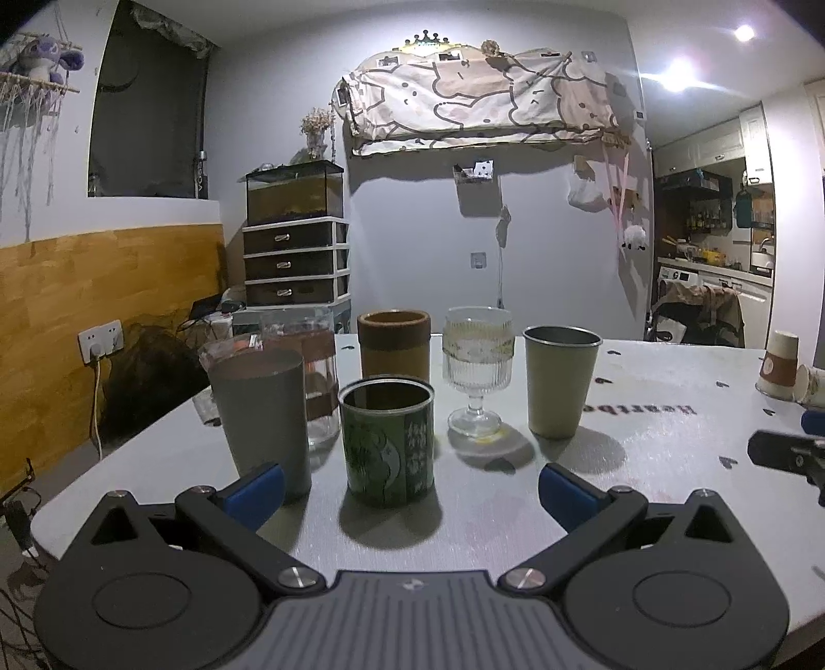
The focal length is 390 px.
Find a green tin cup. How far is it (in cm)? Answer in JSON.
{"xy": [388, 439], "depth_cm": 27.0}
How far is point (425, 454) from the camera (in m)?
0.289
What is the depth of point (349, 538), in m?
0.255
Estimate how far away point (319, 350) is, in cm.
36.4
